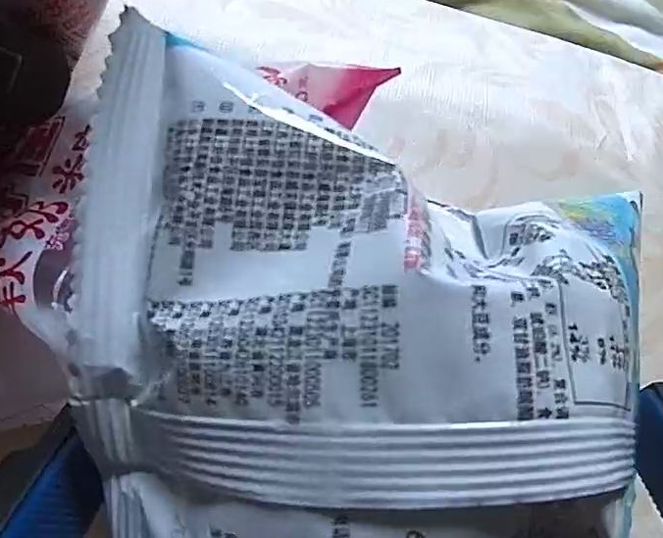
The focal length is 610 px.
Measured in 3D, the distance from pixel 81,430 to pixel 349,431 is 38 mm.
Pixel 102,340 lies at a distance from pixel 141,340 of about 5 mm.
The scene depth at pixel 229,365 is 74 mm.
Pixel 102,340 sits 76 mm from the camera.
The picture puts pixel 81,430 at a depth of 79 mm.
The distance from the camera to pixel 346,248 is 77 mm.
